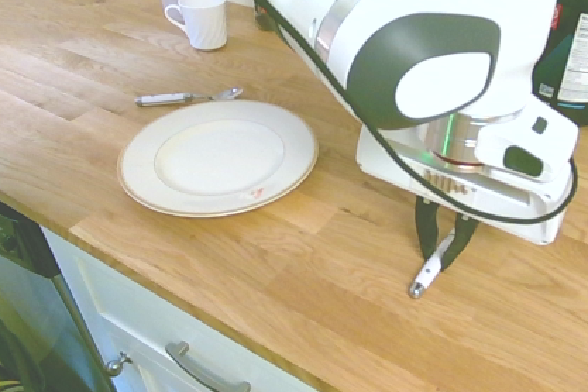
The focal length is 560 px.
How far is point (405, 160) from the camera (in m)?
0.511
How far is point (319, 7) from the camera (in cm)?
36.9
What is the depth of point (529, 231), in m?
0.477
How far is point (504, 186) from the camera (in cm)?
46.9
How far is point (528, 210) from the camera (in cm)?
46.6
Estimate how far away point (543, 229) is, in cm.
46.6
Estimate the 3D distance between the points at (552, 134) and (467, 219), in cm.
12.1
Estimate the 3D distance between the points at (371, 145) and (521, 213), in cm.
14.8
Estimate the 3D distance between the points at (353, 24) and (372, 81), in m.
0.037
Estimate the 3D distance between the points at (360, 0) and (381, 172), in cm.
22.1
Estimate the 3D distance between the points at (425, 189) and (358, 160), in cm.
7.3
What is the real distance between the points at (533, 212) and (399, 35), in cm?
21.8
